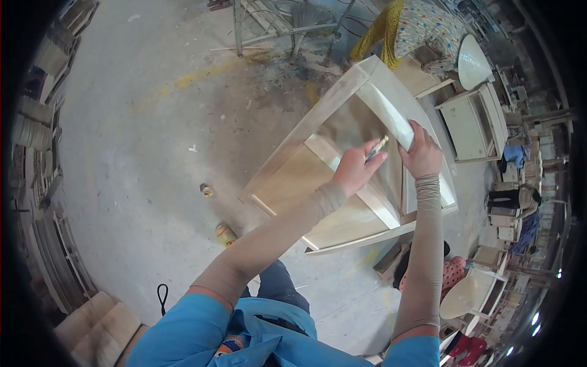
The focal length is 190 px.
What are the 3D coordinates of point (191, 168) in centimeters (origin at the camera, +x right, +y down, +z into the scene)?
(-72.2, -5.2, 113.5)

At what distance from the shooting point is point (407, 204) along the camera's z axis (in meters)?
0.569

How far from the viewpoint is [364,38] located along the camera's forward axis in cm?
108.6

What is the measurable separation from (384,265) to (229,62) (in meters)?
2.254

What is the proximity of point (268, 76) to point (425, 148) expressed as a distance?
1.290 meters

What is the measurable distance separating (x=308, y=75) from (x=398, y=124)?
1236mm

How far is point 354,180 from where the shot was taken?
300mm

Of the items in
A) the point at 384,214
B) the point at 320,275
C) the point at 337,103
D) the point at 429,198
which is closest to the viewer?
the point at 429,198

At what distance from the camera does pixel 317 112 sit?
0.400 metres

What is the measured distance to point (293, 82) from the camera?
1.332 m

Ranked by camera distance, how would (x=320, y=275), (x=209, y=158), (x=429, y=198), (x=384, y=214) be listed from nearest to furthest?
1. (x=429, y=198)
2. (x=384, y=214)
3. (x=209, y=158)
4. (x=320, y=275)

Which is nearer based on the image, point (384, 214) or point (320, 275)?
point (384, 214)

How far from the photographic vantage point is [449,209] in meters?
0.371

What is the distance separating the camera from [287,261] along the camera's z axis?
50.05 inches

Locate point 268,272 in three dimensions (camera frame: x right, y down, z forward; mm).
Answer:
(-131, 426, 748)

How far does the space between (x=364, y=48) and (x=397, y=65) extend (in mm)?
373

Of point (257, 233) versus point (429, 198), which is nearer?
point (257, 233)

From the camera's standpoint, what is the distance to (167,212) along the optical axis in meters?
1.097

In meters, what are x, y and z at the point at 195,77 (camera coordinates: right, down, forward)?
(-0.768, -0.745, 1.122)

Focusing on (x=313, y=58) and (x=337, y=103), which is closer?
(x=337, y=103)

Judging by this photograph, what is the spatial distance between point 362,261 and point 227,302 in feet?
4.792

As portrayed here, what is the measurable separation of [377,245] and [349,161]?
138.6 cm

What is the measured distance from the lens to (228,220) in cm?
116.0
